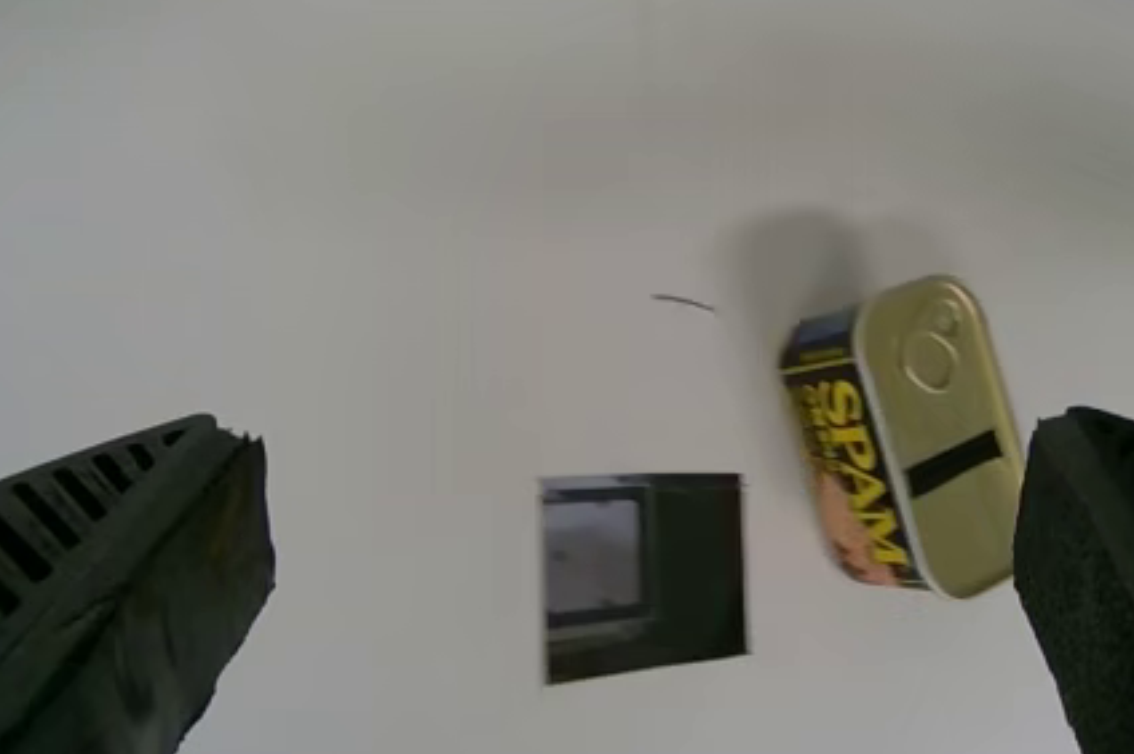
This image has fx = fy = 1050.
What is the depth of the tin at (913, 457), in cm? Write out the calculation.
Physical span ≈ 9.6 cm
Edge pixels: (869, 299), (952, 598)
Apparent span = √((952 - 869)² + (598 - 299)²) = 310 px
Distance from the camera = focal length × physical span / apparent span = 1050 × 9.6 / 310 = 32.5 cm
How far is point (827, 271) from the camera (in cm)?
37.2
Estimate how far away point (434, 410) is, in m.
0.299
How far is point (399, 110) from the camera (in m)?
0.303
